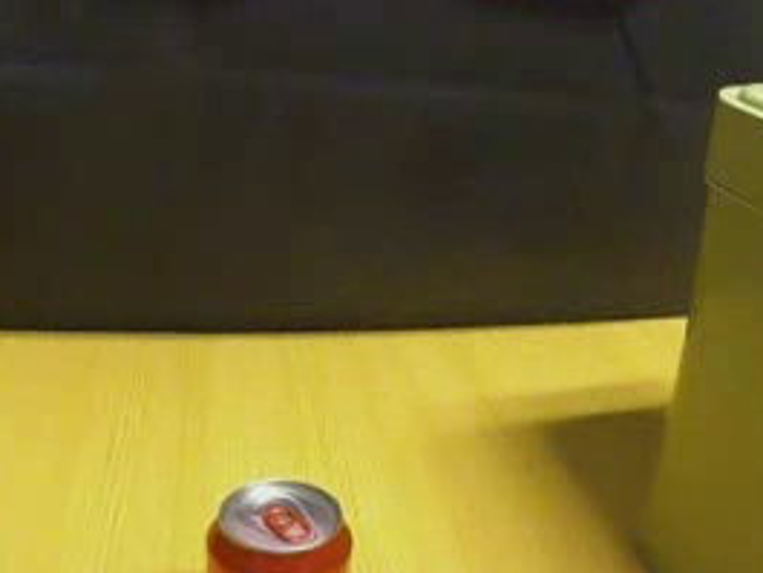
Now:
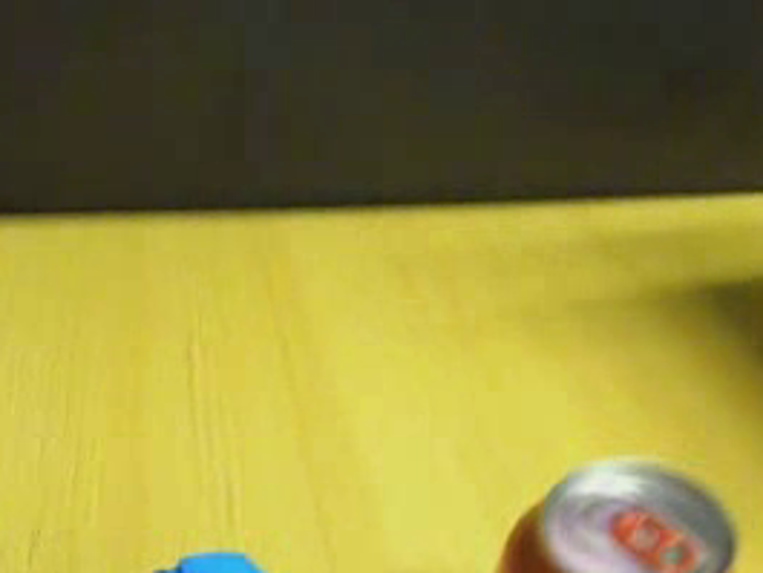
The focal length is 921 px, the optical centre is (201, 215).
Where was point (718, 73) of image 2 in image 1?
[541, 223]
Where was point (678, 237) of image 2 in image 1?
[523, 359]
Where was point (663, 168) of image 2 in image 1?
[507, 299]
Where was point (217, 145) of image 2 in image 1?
[146, 282]
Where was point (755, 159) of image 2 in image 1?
[591, 290]
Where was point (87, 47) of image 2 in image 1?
[49, 212]
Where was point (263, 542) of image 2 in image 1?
[125, 546]
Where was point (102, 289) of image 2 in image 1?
[60, 384]
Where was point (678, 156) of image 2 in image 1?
[518, 289]
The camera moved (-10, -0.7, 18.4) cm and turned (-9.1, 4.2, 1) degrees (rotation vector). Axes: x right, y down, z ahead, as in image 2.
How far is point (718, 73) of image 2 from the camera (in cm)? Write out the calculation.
Same point in image 1: (541, 223)
Lens distortion: too large to triangulate
Depth: about 47.3 cm
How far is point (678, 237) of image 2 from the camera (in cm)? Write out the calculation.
Same point in image 1: (523, 359)
Lens distortion: too large to triangulate
Depth: about 54.6 cm
